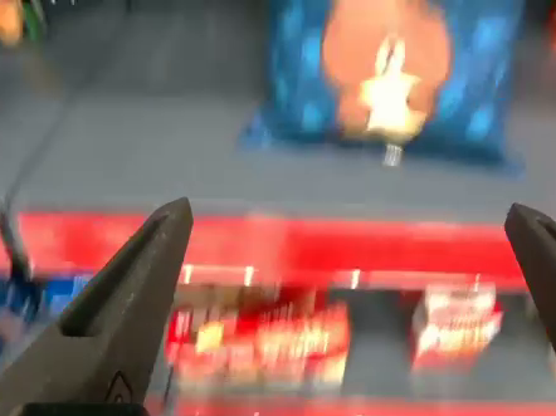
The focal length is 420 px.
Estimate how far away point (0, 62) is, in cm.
36.6
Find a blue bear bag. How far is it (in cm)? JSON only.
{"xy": [390, 68], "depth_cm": 24.6}
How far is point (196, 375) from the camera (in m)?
0.553
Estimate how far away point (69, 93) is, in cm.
34.2
